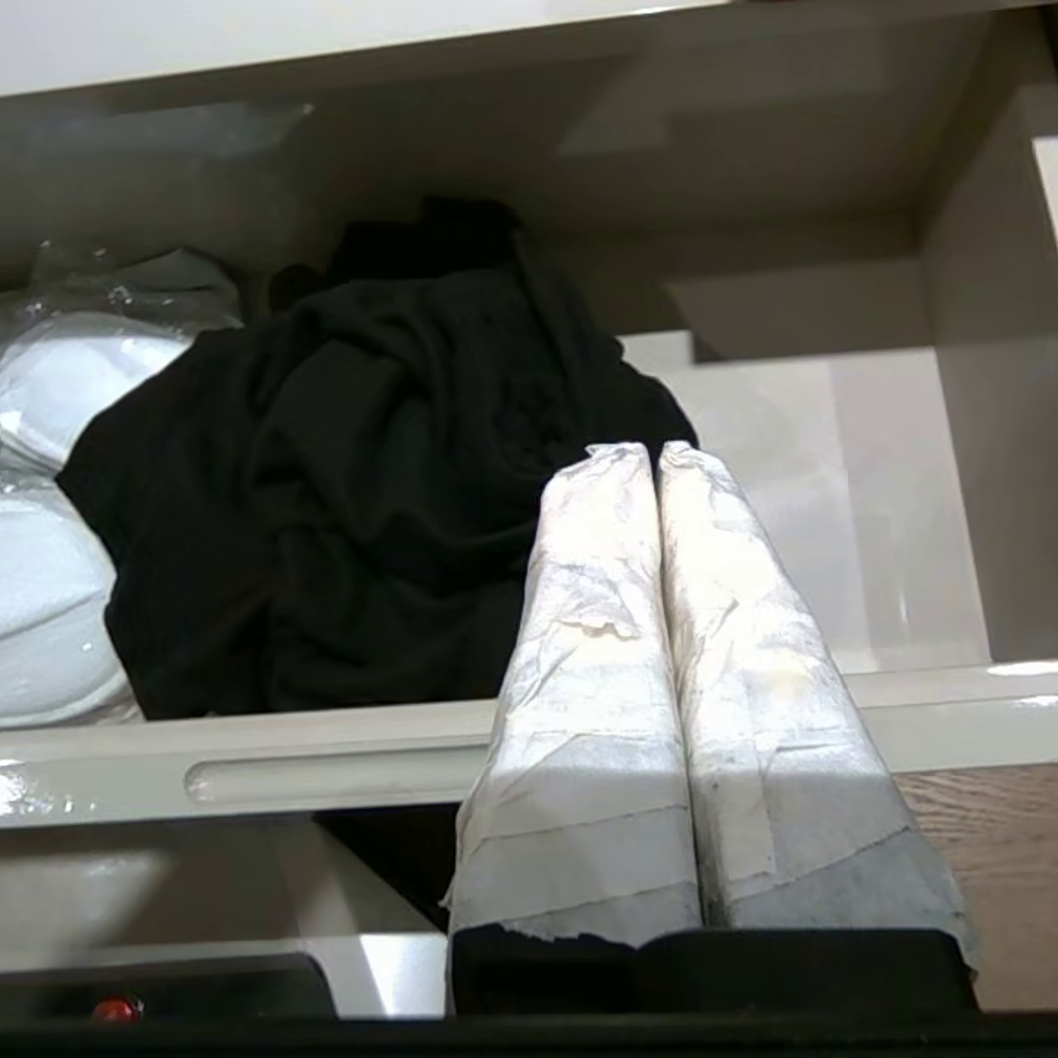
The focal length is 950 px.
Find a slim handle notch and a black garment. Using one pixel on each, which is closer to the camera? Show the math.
Slim handle notch: pixel (318, 775), depth ≈ 26.8 cm
Black garment: pixel (331, 501), depth ≈ 35.1 cm
Comparison: 26.8 < 35.1
Closer: slim handle notch
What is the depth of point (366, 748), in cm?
26.9
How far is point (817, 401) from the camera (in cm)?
50.5
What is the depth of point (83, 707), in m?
0.458
